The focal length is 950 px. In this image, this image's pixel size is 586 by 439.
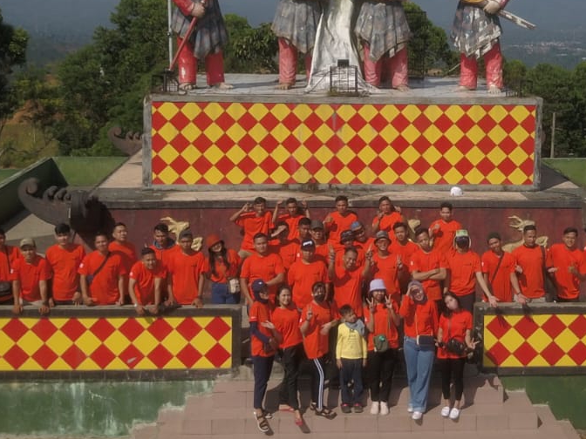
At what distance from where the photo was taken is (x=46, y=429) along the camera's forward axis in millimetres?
10621

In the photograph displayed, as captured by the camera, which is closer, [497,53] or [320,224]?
[320,224]

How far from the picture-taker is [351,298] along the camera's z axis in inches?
382

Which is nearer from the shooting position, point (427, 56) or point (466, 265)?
point (466, 265)

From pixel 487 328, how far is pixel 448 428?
4.72 feet

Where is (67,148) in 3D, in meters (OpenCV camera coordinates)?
(-10.72, -3.45, 46.16)

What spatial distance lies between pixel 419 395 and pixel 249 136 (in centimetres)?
604

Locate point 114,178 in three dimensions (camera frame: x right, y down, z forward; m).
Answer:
(-2.91, -0.70, 15.84)

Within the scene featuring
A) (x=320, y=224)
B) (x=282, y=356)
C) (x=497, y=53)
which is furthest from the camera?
(x=497, y=53)

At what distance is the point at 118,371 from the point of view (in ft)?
34.5

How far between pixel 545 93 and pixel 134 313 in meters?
48.7

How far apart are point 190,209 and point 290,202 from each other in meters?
2.20

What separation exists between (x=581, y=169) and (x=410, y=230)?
11631 millimetres

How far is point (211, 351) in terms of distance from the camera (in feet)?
34.3

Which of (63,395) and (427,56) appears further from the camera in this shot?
(427,56)

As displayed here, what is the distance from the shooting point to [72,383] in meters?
10.5

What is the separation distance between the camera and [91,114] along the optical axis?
4983 cm

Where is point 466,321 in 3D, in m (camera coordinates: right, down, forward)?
(1.69, 0.98, 9.24)

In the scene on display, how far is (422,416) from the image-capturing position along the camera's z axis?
9.47m

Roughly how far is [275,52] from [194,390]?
3423 cm

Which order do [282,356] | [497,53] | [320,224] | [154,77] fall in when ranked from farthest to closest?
[154,77] > [497,53] > [320,224] > [282,356]

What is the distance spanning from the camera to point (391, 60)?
1549 cm

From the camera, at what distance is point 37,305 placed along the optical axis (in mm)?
10516
